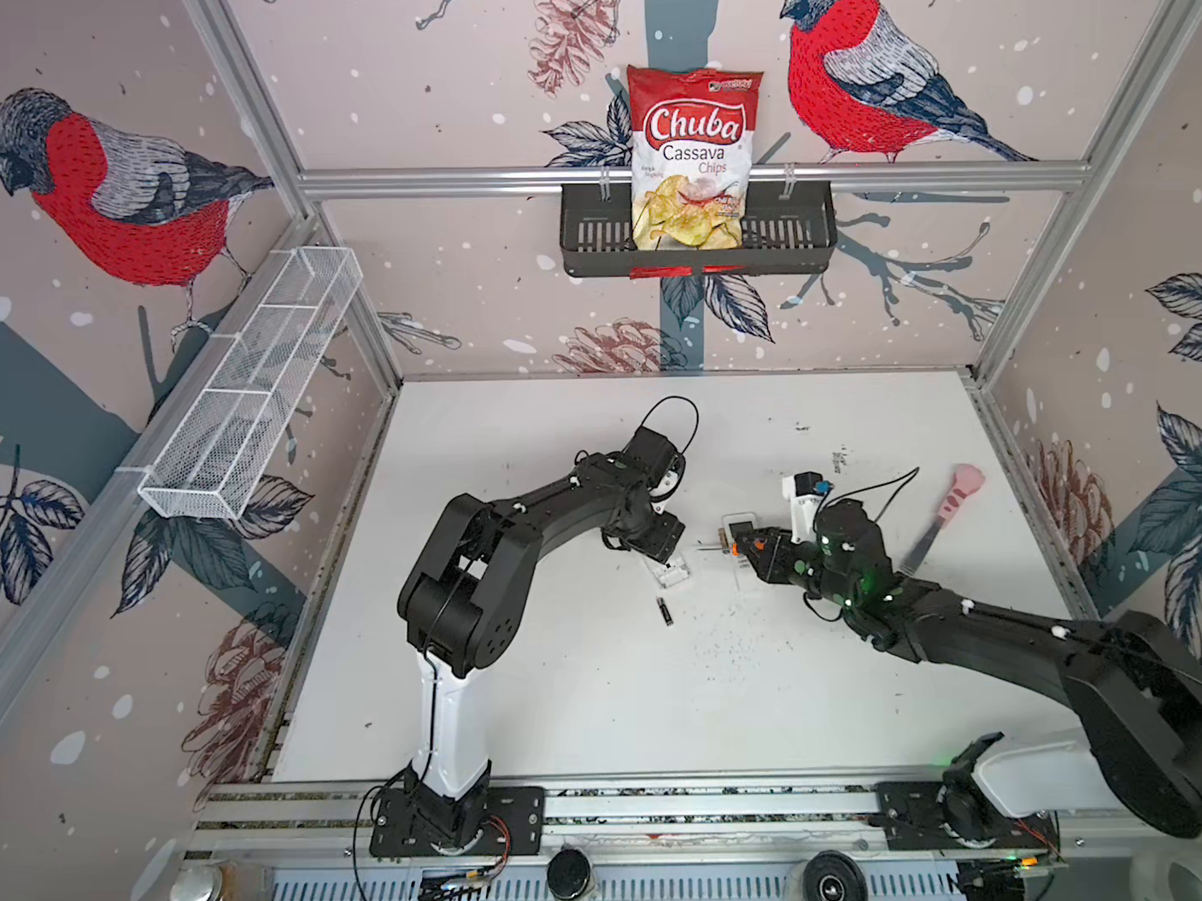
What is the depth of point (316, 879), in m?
0.708
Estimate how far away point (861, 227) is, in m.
1.043
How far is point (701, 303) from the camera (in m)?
1.173
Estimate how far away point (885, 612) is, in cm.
65.1
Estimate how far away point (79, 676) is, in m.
0.626
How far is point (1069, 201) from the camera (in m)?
0.979
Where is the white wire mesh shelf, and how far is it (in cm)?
(209, 459), 71.8 cm
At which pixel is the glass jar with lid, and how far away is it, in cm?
(201, 892), 61.1 cm
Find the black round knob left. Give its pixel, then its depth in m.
(570, 879), 0.623 m
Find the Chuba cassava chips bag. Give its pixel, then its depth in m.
(691, 133), 0.843 m
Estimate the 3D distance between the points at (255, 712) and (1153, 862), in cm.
111.6
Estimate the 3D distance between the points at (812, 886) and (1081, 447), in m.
0.777
